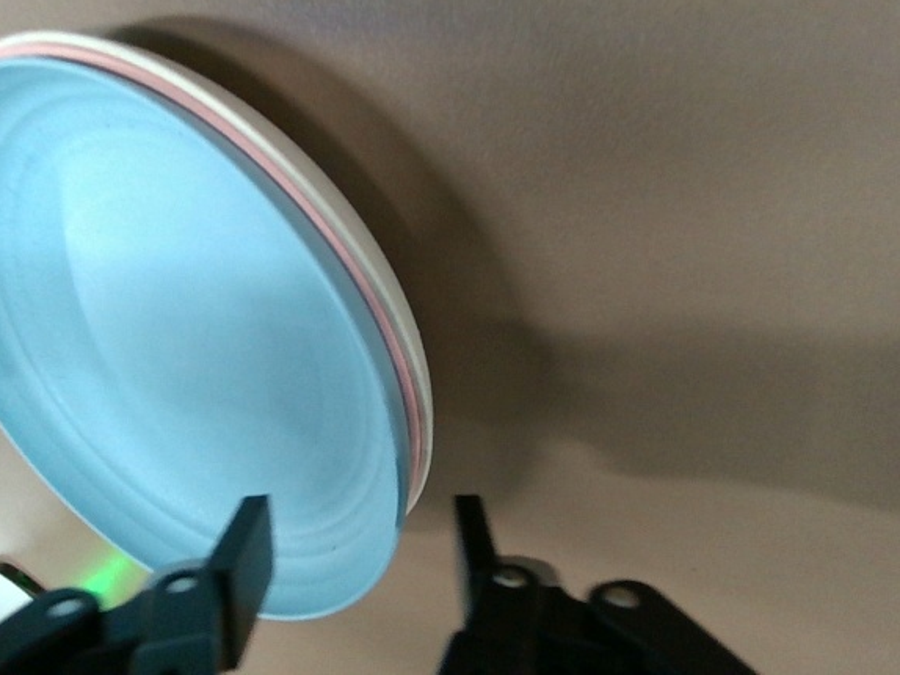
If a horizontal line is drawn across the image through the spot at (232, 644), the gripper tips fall above it.
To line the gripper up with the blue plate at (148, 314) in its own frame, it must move 47 millimeters up.
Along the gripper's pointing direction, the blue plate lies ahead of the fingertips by 66 millimeters.
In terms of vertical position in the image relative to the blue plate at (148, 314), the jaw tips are further down.
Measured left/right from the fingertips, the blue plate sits 82 millimeters to the left.
